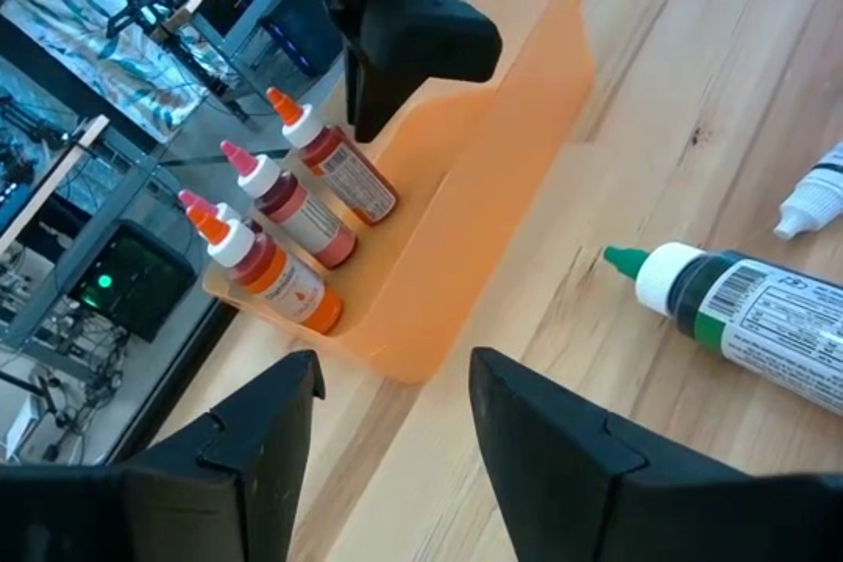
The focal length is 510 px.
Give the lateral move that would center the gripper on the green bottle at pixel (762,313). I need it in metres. 0.118 m to the right.
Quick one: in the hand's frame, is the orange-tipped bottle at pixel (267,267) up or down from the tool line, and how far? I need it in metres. 0.039 m down.
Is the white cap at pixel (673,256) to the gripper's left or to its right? Right.
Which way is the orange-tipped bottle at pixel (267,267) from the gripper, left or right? Left.
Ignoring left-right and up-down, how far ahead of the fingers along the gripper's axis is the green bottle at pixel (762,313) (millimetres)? About 46 mm.
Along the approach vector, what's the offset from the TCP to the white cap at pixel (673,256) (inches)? About 3.3 in.
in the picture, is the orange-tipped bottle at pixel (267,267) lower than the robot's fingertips No.
